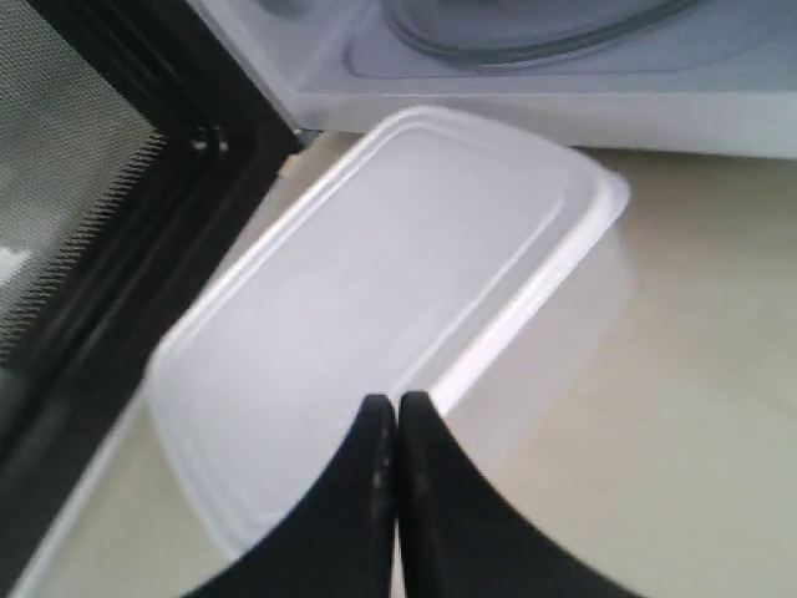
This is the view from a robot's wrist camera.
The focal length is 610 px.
**Question:** Along the line the hand is pointing, how far ahead of the fingertips does the container at (414, 270) lie?
Options: 0.04 meters | 0.07 meters | 0.12 meters | 0.02 meters
**Answer:** 0.12 meters

**Question:** Follow the gripper's pointing line: does it get within 0.027 meters of the container at (414, 270)?
Options: No | Yes
**Answer:** Yes

